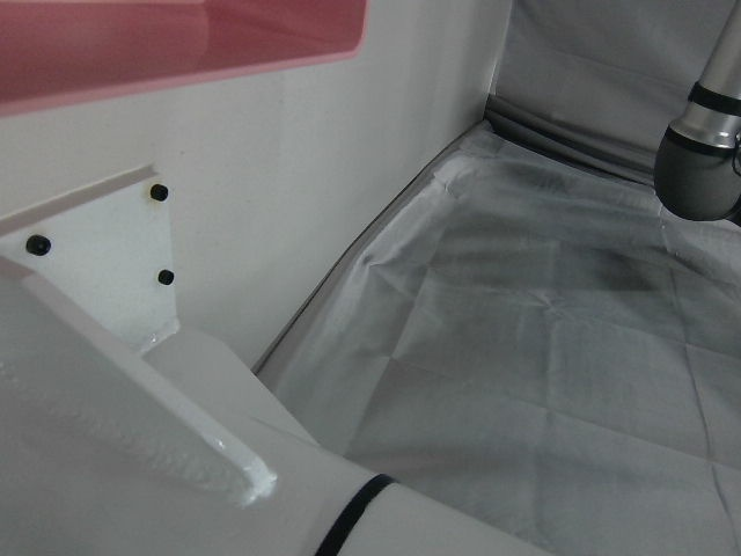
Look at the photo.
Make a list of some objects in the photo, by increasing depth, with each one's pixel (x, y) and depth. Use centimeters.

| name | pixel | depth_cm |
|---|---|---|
| gray fabric sheet | [533, 345] | 68.6 |
| gray fabric sheet | [604, 79] | 117.3 |

